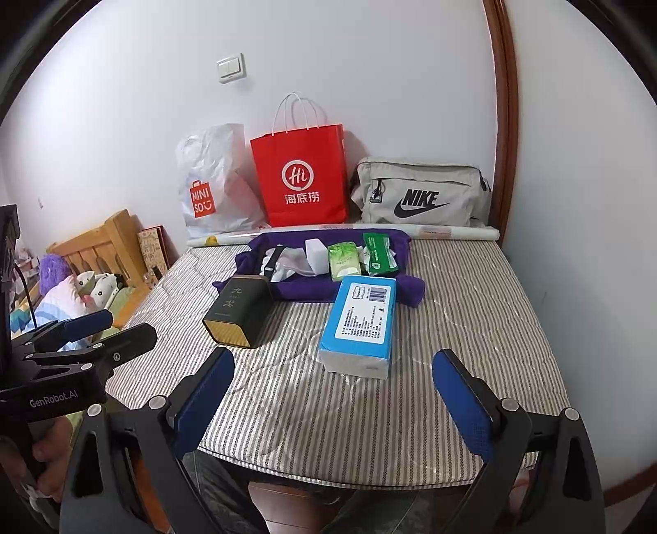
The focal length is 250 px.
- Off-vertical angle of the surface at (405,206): 19 deg
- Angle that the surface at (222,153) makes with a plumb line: 16 deg
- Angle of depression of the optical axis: 35 deg
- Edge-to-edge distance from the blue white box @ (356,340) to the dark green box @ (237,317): 124 mm
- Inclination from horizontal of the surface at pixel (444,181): 51 deg
